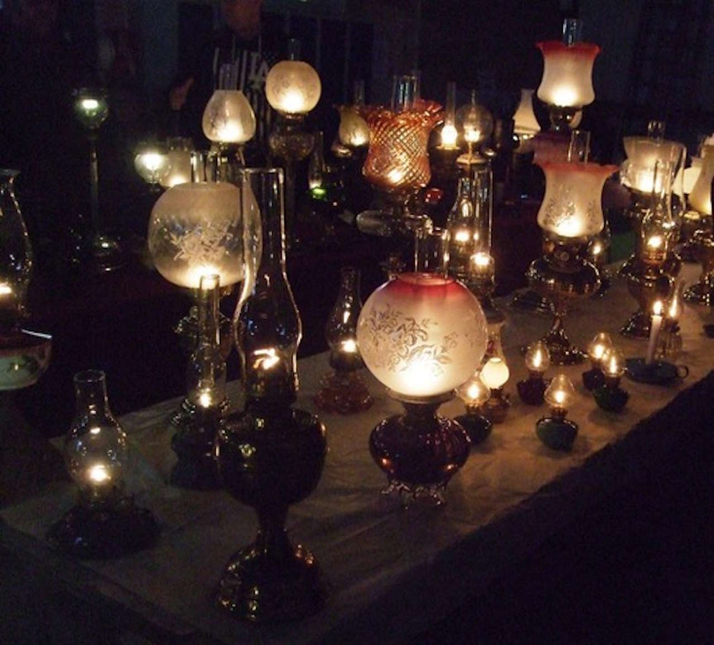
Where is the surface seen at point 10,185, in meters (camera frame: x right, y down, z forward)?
(-0.55, -0.22, 1.39)

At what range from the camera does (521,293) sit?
8.02 feet

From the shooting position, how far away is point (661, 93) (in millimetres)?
6996

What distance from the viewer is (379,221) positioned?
8.80 feet

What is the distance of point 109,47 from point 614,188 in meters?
2.69

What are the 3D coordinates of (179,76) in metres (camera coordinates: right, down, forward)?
(-0.78, -1.09, 3.88)

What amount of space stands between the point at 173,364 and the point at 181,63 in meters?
2.99

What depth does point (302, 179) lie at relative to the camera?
11.0ft

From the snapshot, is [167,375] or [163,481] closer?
[163,481]

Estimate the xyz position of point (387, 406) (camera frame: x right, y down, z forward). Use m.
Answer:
(0.06, 0.16, 1.67)

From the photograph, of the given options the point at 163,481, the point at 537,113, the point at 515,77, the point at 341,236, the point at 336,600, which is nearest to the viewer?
the point at 336,600

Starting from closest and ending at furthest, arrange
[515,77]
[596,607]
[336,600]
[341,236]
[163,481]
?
[336,600], [163,481], [596,607], [341,236], [515,77]

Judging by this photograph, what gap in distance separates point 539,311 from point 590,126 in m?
2.47

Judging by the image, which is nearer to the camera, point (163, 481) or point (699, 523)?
point (163, 481)

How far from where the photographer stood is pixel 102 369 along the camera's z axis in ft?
7.14

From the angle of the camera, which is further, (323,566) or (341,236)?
(341,236)

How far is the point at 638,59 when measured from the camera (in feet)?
23.0

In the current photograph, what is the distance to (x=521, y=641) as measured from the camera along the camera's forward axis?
168 centimetres

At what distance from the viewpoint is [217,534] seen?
1209 millimetres

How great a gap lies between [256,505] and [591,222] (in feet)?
3.80

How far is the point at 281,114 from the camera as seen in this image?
2.62 meters

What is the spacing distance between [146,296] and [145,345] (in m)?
0.17

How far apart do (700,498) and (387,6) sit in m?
4.61
